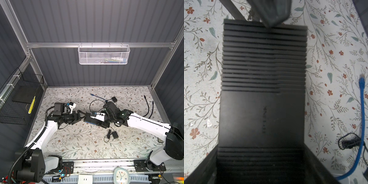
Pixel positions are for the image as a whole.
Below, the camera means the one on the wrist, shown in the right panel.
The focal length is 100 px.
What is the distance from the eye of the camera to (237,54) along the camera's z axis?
7.2 centimetres

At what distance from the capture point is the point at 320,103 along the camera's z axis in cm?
30.4

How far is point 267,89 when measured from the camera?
3.02 inches

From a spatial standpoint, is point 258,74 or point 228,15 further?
point 228,15

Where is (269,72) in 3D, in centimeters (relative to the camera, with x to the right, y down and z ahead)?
(-0.5, -1.4, 7.7)

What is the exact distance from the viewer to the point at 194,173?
0.186ft

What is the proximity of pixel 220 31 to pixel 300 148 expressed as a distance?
295 mm

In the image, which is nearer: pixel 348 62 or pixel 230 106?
pixel 230 106

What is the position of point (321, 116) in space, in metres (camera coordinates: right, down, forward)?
(0.117, 0.060, 0.297)

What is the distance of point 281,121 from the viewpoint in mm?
79

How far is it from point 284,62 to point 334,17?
43.8 cm

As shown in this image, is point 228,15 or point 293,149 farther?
point 228,15

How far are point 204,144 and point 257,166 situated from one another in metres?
0.182

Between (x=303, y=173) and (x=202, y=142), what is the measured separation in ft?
0.665

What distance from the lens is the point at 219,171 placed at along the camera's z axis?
70 mm

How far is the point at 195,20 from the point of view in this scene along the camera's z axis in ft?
0.747

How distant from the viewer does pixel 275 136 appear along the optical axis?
77 mm
